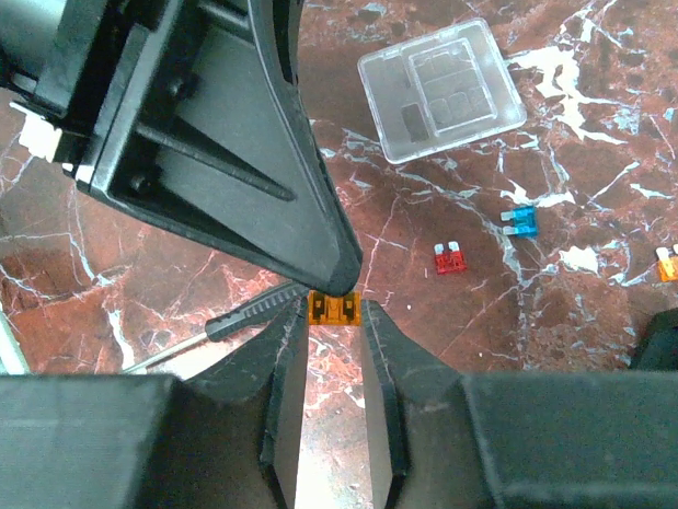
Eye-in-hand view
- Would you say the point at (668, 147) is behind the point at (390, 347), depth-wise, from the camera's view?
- yes
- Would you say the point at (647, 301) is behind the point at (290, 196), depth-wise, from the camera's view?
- yes
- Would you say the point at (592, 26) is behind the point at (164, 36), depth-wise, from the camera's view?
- yes
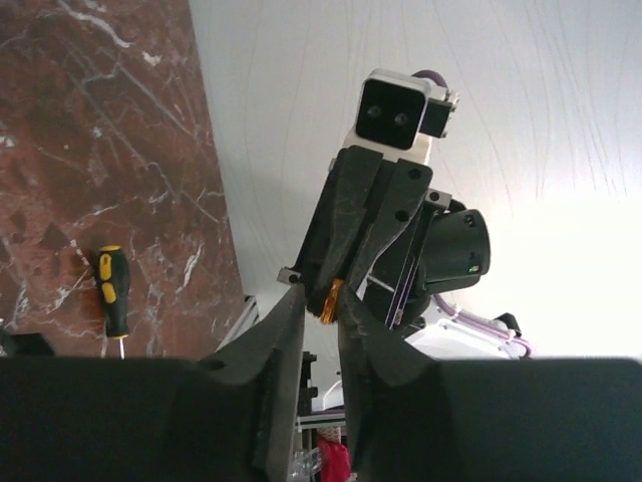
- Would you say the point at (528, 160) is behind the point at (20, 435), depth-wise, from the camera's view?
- yes
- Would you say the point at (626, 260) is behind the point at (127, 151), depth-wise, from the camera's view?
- yes
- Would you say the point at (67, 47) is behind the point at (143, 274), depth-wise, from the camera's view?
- no
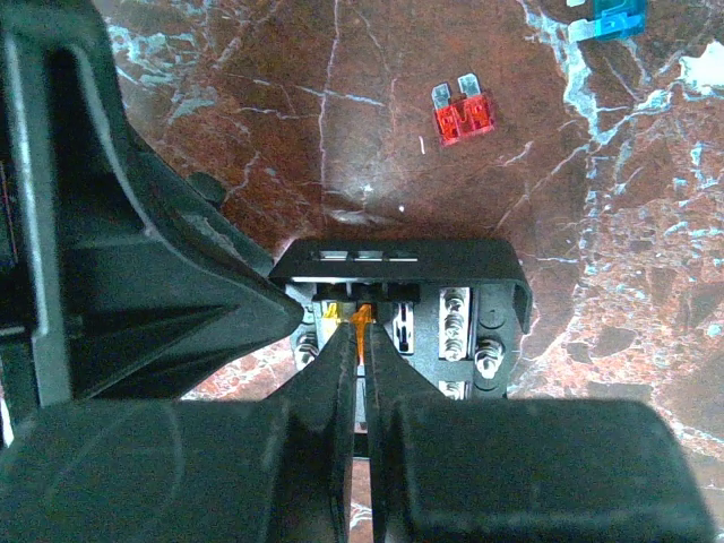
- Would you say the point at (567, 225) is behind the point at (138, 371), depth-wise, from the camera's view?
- yes
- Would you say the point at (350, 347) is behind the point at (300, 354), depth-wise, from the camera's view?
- no
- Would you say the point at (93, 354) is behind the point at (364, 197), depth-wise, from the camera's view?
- no
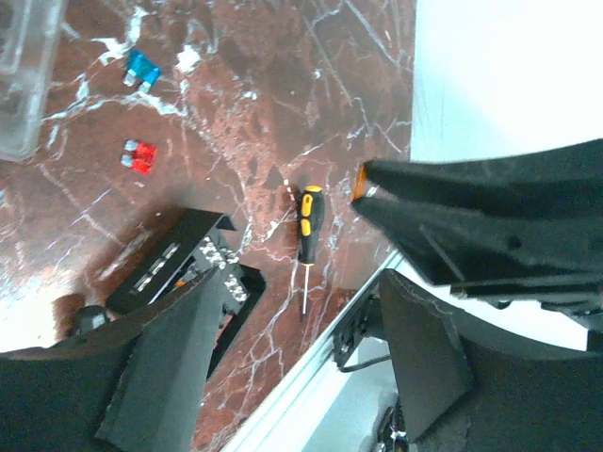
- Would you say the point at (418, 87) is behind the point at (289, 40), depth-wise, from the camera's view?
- yes
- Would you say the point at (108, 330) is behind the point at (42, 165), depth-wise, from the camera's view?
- no
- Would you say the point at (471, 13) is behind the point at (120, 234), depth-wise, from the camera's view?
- yes
